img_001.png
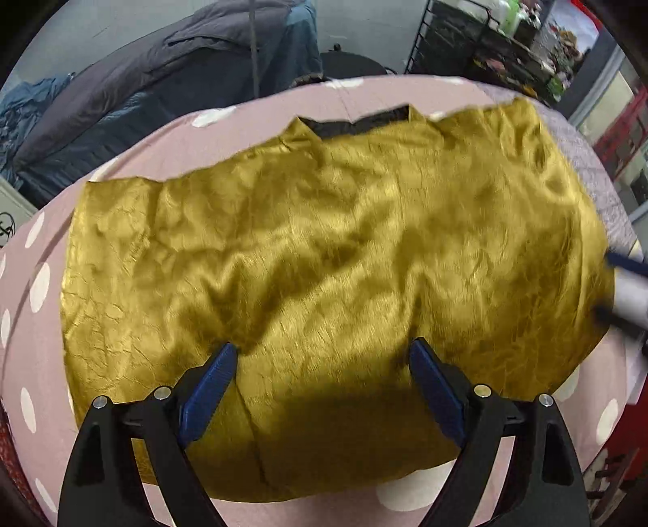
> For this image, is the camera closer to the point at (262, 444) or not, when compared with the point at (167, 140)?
Yes
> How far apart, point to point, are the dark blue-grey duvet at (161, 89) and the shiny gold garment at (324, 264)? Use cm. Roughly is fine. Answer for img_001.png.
74 centimeters
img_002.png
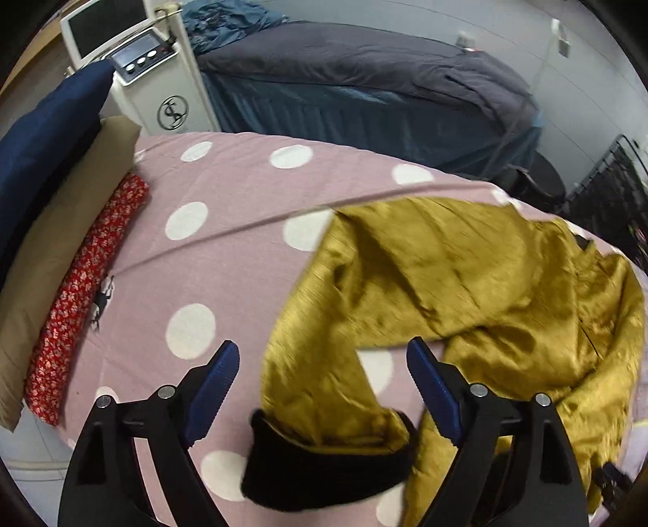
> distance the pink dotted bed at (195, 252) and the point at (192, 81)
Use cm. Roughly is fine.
82 centimeters
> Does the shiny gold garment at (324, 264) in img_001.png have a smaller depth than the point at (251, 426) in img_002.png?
Yes
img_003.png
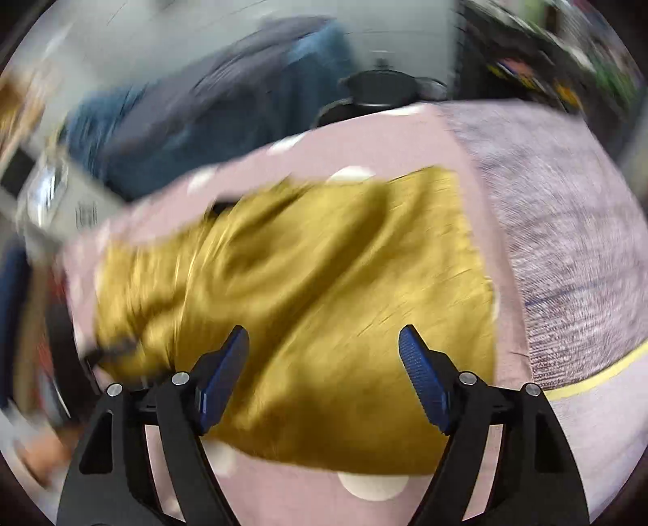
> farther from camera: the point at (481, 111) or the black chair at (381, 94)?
The black chair at (381, 94)
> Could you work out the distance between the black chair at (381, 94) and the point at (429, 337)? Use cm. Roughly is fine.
90 centimeters
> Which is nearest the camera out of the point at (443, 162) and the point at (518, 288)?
The point at (518, 288)
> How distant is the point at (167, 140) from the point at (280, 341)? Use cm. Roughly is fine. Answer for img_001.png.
31 centimeters
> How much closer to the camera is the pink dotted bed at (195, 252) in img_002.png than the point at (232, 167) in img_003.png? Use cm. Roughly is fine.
13 centimeters
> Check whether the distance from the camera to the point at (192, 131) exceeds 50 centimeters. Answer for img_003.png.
Yes
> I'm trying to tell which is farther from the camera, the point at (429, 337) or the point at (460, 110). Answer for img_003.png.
The point at (460, 110)
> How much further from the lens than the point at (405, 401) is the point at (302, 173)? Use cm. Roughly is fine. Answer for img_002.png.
13 centimeters
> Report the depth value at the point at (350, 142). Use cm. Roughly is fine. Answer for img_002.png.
88 centimeters
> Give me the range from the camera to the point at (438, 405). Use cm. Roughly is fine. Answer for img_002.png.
8 centimeters
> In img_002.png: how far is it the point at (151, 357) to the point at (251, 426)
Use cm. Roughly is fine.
16 centimeters
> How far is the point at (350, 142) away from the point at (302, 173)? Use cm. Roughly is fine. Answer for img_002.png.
66 centimeters
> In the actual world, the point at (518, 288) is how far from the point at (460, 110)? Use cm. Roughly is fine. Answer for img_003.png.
29 centimeters
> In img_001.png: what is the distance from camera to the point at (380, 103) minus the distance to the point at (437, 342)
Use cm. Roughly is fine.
14 centimeters
